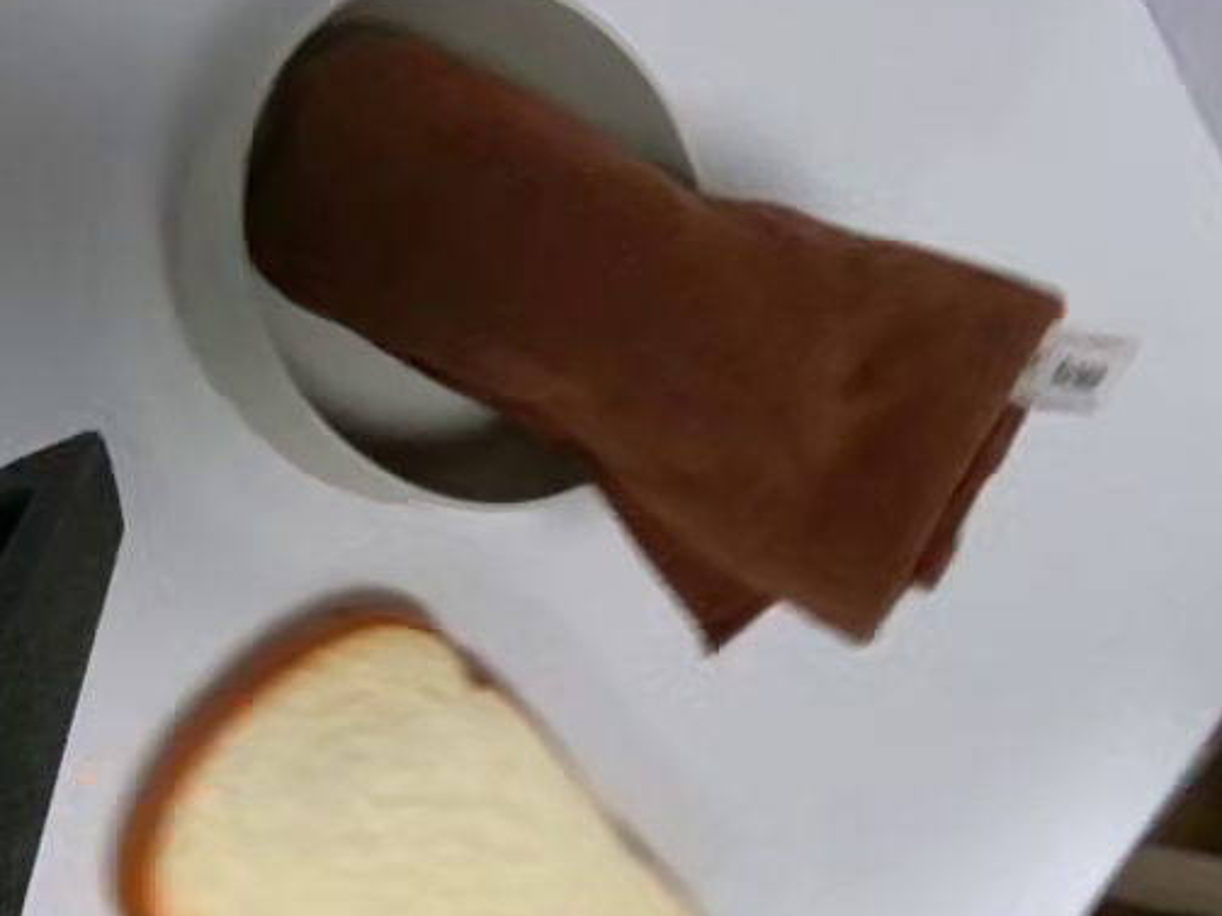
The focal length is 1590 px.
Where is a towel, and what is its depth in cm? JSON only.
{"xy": [688, 338], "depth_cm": 30.8}
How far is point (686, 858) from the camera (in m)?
0.44
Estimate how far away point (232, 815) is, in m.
0.34
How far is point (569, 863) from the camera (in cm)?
39.0
